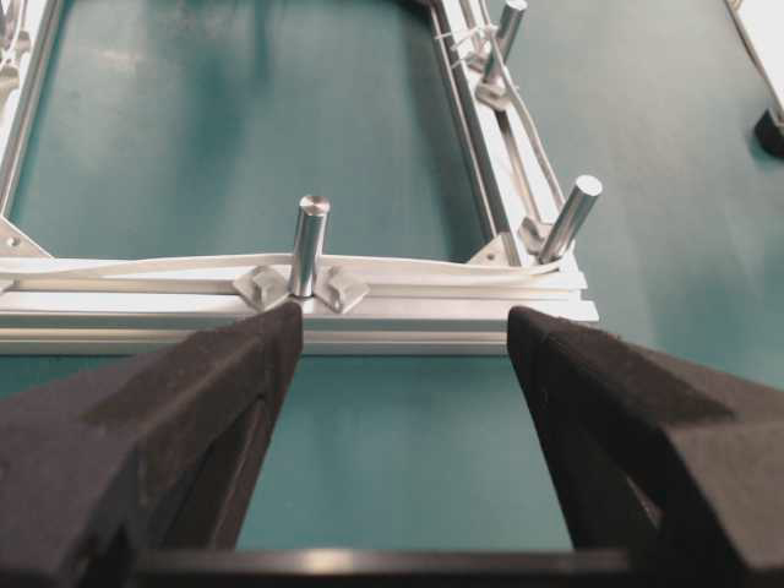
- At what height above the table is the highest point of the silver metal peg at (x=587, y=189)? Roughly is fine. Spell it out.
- eight centimetres
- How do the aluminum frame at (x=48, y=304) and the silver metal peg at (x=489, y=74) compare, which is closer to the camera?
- the aluminum frame
